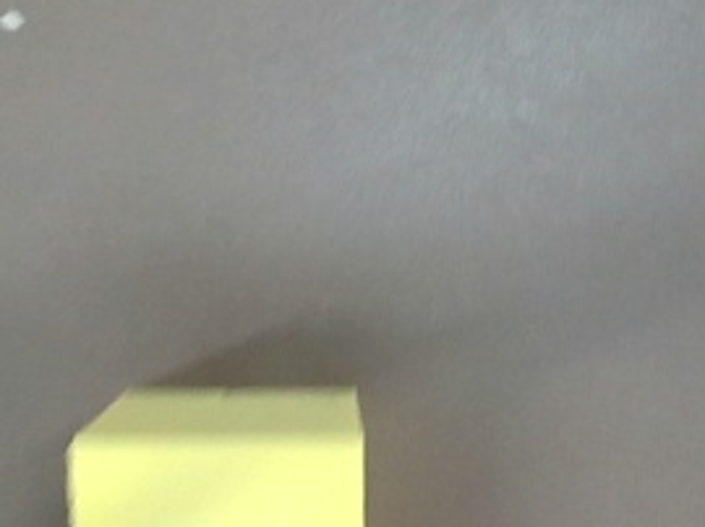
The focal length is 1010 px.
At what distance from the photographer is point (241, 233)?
26.9 centimetres

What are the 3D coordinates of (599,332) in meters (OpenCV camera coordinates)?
(0.067, 0.019, 0.272)

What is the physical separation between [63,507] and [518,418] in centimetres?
12.5

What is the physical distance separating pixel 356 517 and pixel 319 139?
10.1cm

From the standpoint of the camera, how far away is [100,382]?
269 millimetres

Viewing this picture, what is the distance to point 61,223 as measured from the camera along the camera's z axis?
10.52 inches

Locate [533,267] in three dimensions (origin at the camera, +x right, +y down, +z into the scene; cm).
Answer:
(4.9, 0.1, 27.1)

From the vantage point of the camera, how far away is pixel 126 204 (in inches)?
10.53

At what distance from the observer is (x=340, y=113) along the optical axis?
0.268 metres

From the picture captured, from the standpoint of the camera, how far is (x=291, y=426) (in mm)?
234

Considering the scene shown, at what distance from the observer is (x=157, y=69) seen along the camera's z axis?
26.6 cm

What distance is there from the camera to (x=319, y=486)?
0.221 m

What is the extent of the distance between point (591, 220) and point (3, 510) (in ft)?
0.577

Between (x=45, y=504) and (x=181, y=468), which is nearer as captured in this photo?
(x=181, y=468)

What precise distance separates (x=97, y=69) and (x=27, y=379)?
0.083 meters

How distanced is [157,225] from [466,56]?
92 mm

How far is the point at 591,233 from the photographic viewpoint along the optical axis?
0.271 metres

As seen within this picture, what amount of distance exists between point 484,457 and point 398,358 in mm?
36

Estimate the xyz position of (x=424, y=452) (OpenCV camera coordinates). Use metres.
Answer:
(0.020, 0.052, 0.272)

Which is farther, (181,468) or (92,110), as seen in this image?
(92,110)

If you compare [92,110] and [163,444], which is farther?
[92,110]
